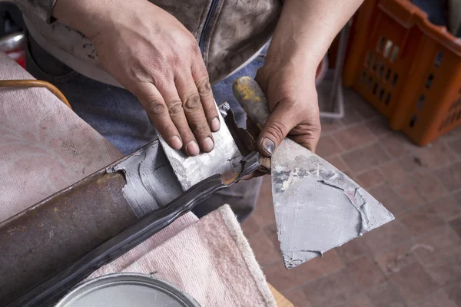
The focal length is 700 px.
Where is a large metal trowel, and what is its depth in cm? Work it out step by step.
Pixel: (310, 193)
Endpoints: (235, 81), (344, 242)
Apparent size = sqrt((344 - 235)^2 + (242 - 81)^2) = 194 px
True size ≈ 21.0 cm
Distance = focal length * true size / apparent size = 700 * 21.0 / 194 = 75.8 cm
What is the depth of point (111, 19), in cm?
75.7
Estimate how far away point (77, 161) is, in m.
0.76
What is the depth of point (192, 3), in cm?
81.8
